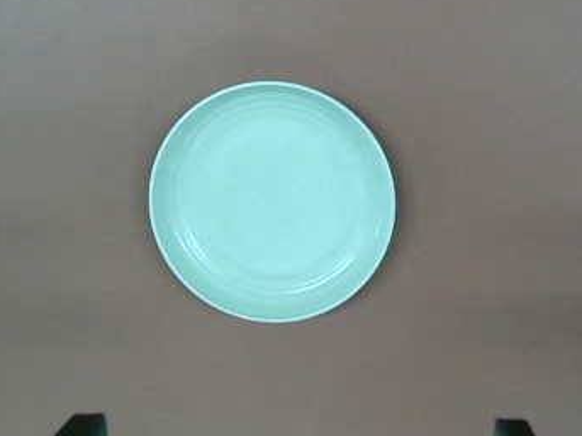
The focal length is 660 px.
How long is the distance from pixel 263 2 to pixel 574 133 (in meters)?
0.27

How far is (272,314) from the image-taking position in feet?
1.84

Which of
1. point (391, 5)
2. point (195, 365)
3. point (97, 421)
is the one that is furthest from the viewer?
point (195, 365)

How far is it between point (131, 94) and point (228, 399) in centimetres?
28.1

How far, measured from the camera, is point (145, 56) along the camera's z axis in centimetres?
54.3

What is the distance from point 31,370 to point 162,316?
5.35 inches

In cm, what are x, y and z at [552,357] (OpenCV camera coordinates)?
(22.8, 12.1, 55.8)

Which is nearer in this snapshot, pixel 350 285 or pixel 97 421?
pixel 97 421

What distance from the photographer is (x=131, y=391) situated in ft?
2.02

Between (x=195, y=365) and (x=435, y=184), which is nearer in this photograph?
(x=435, y=184)

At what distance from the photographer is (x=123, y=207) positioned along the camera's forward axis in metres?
0.57

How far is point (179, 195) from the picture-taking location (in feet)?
1.82

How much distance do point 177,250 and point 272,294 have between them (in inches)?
3.45

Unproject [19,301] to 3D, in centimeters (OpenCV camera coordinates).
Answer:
(-23.9, 7.3, 60.7)

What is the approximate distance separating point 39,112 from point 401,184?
12.10 inches

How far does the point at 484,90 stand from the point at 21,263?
16.71 inches

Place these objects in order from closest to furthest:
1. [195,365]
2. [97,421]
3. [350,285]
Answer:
[97,421]
[350,285]
[195,365]

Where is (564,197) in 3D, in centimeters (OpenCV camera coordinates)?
(22.7, -1.7, 52.6)

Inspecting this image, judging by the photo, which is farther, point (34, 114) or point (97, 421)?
point (34, 114)

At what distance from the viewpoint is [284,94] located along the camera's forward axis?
519mm

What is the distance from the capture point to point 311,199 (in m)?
0.55

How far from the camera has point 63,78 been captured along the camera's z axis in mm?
555

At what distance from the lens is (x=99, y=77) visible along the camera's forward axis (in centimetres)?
55.1
